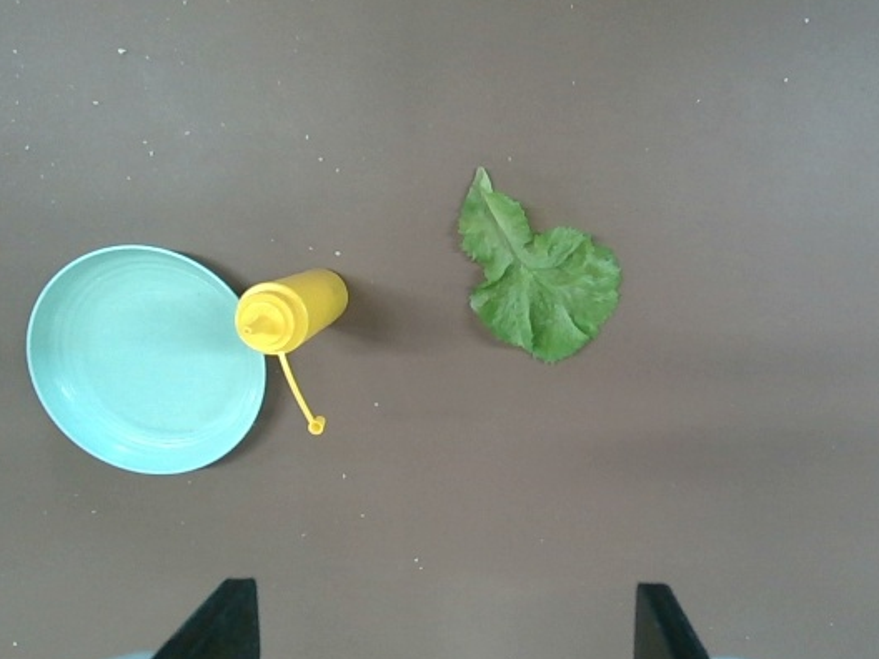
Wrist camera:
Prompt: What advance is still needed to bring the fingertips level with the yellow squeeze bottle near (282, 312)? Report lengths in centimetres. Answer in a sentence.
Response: The axial distance from the jaws to the yellow squeeze bottle near (282, 312) is 25.2 centimetres.

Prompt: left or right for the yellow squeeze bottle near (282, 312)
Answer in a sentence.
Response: The lateral correction needed for the yellow squeeze bottle near (282, 312) is to the left.

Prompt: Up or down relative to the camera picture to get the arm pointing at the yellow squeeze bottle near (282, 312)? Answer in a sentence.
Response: Judging by the wrist camera, the tool tip reaches alignment with the yellow squeeze bottle near (282, 312) by moving up.

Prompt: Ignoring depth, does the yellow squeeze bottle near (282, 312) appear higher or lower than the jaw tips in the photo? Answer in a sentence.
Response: In the photo, the yellow squeeze bottle near (282, 312) appears higher than the jaw tips.

